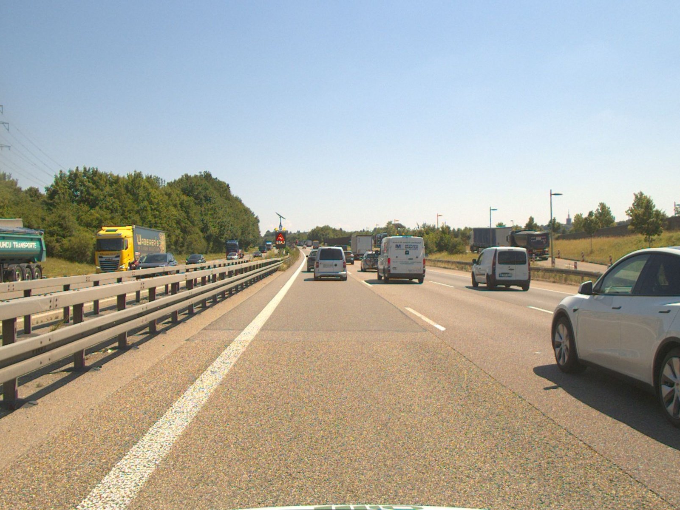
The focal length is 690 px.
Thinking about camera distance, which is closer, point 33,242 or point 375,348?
point 375,348

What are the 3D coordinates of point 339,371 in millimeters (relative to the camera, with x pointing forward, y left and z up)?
(8899, 9, -1443)

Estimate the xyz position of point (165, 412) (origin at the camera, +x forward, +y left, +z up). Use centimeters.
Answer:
(660, 168, -144)

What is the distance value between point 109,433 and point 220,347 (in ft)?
17.1

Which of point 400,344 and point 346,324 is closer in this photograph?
point 400,344

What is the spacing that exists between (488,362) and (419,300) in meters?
12.3

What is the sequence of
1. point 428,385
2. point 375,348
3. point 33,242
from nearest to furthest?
point 428,385
point 375,348
point 33,242

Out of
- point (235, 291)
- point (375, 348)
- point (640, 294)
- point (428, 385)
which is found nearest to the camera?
point (640, 294)

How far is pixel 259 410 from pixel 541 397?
3.04 metres

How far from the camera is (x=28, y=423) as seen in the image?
620 cm

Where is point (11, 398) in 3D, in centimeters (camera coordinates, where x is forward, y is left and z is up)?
(672, 323, -135)

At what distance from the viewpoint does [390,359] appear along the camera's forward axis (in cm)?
999

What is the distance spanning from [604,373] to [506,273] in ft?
66.1

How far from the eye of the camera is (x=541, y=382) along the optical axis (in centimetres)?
833

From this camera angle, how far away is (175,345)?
1121cm

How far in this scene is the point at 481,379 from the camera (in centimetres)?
850

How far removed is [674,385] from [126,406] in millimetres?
5298

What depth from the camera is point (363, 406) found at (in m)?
6.99

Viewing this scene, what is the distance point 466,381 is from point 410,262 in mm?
25256

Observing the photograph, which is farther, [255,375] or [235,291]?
[235,291]

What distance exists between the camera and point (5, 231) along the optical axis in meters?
34.5

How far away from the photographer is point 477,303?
68.7 feet

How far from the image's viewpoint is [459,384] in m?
8.19
